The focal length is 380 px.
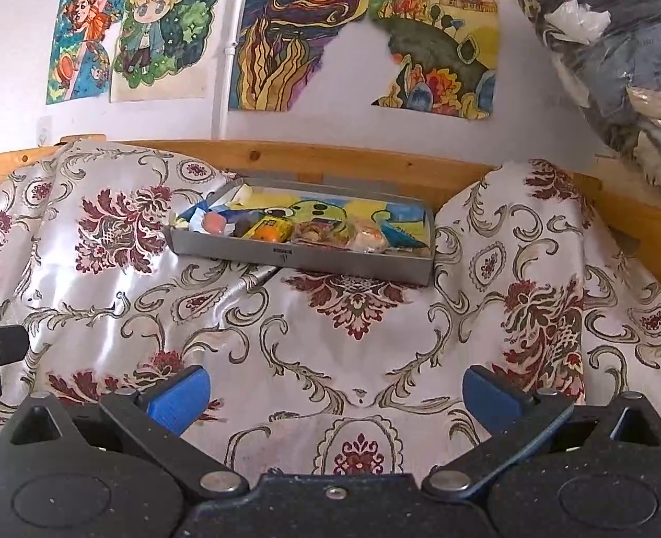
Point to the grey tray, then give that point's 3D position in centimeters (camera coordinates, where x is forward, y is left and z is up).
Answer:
(300,257), at (48.1, 3.7, 1.5)

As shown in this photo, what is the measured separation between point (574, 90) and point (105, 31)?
102.0 centimetres

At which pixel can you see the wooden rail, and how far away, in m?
(332, 157), 0.692 m

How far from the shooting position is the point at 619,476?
46 mm

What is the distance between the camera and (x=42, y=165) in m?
0.529

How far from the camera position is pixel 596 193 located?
0.608 m

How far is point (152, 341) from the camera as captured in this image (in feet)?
1.265

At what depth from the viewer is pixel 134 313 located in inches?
16.57

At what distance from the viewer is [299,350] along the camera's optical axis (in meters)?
0.403

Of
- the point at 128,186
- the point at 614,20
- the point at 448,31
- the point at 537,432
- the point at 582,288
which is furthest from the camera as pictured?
the point at 448,31

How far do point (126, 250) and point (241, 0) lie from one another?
0.581m

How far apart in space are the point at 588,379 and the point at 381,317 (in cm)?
22.7

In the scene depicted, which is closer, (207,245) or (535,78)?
(207,245)

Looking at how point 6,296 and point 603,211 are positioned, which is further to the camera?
point 603,211

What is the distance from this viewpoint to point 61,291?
38.6 centimetres

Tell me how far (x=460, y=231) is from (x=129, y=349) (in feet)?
1.501

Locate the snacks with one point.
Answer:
[316, 231]

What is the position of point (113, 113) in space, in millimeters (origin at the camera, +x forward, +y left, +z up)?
(767, 515, 368)

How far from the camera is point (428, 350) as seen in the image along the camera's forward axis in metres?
0.398

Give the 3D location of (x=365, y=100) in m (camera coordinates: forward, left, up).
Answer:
(0.715, -0.068, 0.330)
